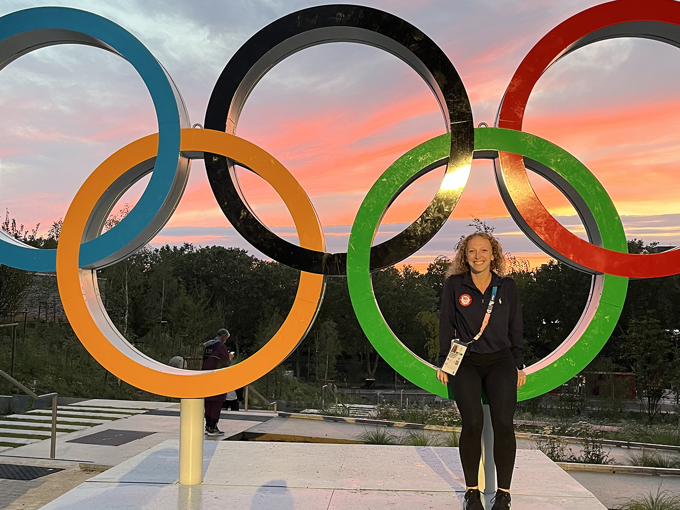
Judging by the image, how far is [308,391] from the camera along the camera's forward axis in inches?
699

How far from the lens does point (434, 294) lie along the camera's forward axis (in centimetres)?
2431

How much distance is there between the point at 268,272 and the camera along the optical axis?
24056mm

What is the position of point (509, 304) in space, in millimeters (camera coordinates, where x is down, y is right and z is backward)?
(320, 1104, -3756)

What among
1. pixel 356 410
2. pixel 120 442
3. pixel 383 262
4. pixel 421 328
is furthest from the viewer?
pixel 421 328

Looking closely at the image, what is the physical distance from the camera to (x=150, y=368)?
13.7 feet

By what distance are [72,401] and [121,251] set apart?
9.70 metres

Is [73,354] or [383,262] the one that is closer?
[383,262]

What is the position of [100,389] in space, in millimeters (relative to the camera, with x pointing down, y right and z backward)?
(3627, -6432, -15509)

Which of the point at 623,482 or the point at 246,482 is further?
the point at 623,482

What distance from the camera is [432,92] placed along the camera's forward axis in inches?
180

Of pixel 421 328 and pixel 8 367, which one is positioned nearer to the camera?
pixel 8 367

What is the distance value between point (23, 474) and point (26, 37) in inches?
186

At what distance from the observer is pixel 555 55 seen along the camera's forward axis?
4246 mm

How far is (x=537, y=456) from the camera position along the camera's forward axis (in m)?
5.15

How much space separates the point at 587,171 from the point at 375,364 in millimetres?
21133

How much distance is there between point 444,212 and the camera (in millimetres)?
4213

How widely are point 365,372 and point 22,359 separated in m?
12.6

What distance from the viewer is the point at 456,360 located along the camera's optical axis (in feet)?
12.0

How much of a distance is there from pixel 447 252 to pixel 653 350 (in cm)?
768

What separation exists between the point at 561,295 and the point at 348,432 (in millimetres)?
14378

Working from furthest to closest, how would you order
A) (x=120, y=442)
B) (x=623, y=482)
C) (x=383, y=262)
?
(x=120, y=442)
(x=623, y=482)
(x=383, y=262)

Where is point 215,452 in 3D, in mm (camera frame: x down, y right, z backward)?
(1765, -1116, -5154)
